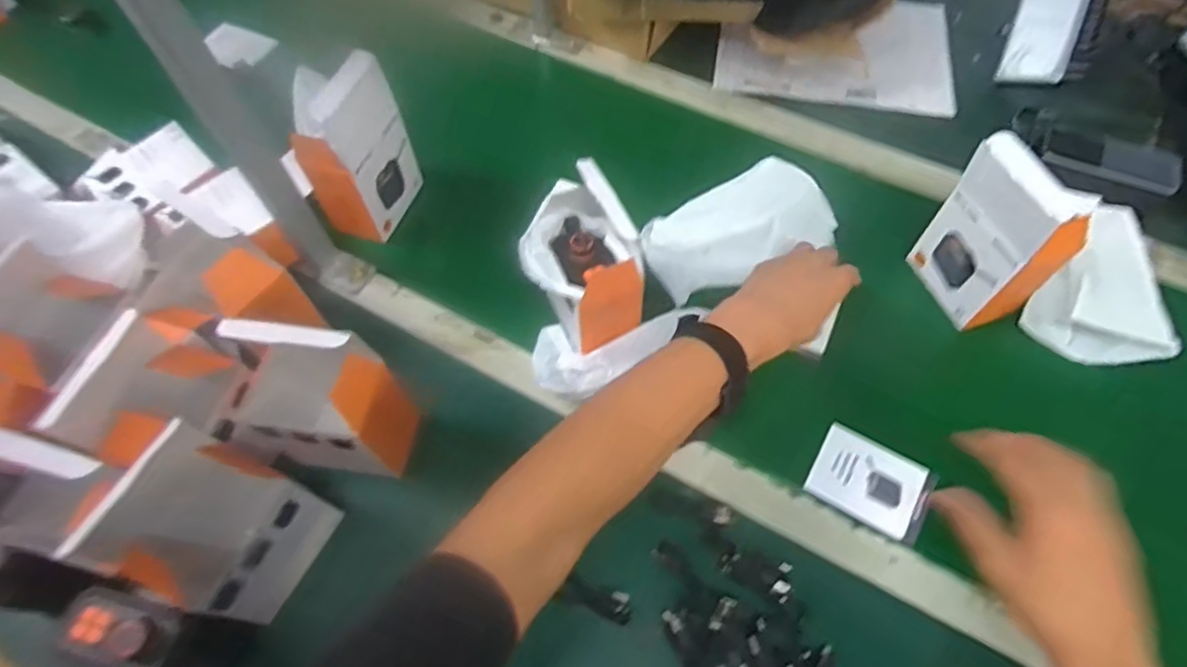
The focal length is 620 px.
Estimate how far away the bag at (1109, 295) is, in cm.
57.7
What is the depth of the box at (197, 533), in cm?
43.7
